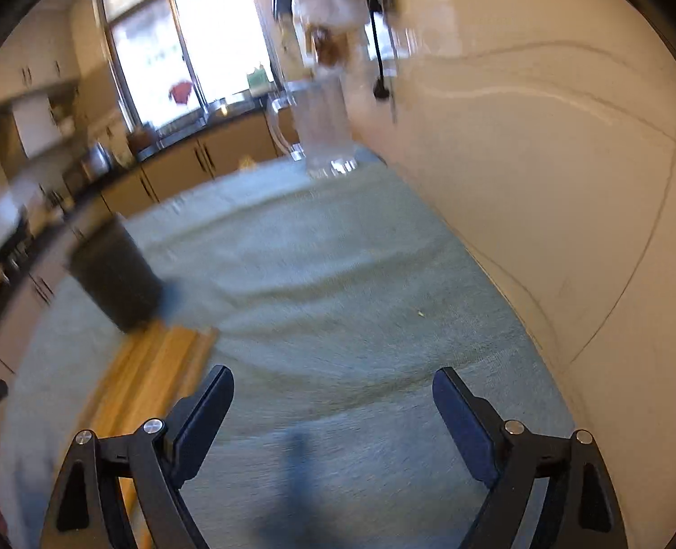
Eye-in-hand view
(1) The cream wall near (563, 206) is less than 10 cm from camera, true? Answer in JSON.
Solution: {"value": false}
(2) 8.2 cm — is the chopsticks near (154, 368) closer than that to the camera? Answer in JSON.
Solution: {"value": false}
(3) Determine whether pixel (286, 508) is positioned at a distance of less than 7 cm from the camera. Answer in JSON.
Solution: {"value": false}
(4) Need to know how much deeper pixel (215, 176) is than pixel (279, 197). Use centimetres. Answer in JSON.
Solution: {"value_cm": 94.1}
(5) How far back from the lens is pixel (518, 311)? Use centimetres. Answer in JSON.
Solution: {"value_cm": 32.0}
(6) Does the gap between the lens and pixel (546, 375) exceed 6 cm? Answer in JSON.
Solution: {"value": true}
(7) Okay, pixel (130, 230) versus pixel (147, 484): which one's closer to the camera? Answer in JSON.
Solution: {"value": "pixel (147, 484)"}
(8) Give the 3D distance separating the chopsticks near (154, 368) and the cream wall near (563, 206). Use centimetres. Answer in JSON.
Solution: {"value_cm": 39.5}
